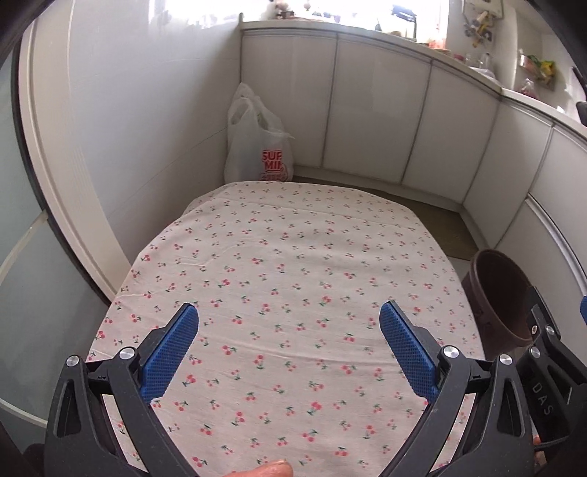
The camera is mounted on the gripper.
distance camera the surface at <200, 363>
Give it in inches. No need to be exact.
9 in

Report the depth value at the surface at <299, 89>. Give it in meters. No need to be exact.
0.78 m

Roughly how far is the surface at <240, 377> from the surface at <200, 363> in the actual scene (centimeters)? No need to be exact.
5 cm

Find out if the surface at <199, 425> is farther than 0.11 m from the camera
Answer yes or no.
yes

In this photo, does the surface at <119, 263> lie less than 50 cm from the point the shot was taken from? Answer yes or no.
yes

